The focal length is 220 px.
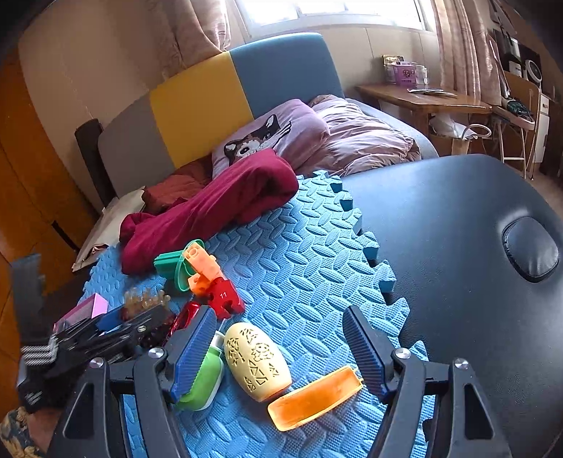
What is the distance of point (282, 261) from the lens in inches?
9.68

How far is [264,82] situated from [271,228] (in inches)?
26.96

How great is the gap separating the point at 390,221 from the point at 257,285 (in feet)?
0.587

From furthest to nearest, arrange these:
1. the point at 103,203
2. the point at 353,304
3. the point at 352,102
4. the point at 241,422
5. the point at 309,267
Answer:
the point at 103,203 → the point at 352,102 → the point at 309,267 → the point at 353,304 → the point at 241,422

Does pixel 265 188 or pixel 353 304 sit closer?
pixel 353 304

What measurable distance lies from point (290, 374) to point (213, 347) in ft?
0.223

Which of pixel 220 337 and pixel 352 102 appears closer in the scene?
pixel 220 337

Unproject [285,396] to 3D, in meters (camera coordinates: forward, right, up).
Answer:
(0.121, 0.003, -0.114)

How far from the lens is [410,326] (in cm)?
15.5

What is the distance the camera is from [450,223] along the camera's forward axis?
22.5 cm

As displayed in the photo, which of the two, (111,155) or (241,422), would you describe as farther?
(111,155)

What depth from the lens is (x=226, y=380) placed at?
0.521 feet

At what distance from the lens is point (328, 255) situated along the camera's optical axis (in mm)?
235

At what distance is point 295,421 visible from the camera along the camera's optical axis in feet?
0.366

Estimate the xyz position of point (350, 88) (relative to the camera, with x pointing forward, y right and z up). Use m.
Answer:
(0.956, 0.359, 0.745)

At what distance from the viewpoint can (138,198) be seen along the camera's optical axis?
2.196ft

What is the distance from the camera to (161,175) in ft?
2.765

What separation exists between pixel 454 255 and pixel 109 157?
47.88 inches

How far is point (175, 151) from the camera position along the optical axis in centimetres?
79.7

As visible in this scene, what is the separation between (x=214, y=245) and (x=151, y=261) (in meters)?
0.106

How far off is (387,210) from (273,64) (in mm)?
737

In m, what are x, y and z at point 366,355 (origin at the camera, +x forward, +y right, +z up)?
(0.070, 0.033, -0.047)

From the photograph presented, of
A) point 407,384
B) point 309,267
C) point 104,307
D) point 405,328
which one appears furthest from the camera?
point 104,307
